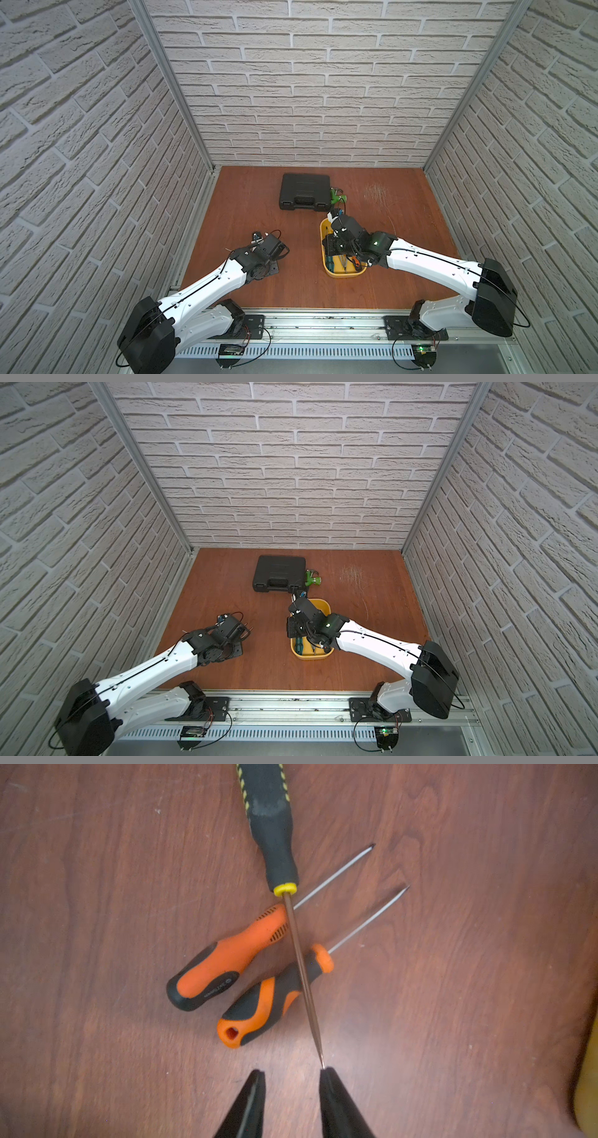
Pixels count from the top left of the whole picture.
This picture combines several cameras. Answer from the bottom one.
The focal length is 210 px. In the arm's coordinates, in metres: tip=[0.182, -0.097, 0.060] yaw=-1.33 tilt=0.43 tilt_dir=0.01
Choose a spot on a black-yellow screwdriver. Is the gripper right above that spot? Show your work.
Black-yellow screwdriver: at (274, 828)
Where the gripper would land: (287, 1029)
Error right in the image ~ -0.008 m
Error up in the image ~ 0.112 m
Image right, in the arm's axes = (cos(yaw), sin(yaw)) = (cos(-1.33), sin(-1.33)) = (0.238, -0.971)
Image up, in the arm's axes = (-sin(yaw), cos(yaw)) = (0.971, 0.238)
Move = error right * image right + error up * image up = -0.008 * (0.238, -0.971) + 0.112 * (0.971, 0.238) = (0.107, 0.034) m
Goal = tip + move = (0.182, -0.097) + (0.107, 0.034) = (0.289, -0.063) m
Distance to move = sqrt(0.107**2 + 0.034**2) = 0.112 m
Lined up (within 0.02 m)? 0.112 >= 0.02, so no
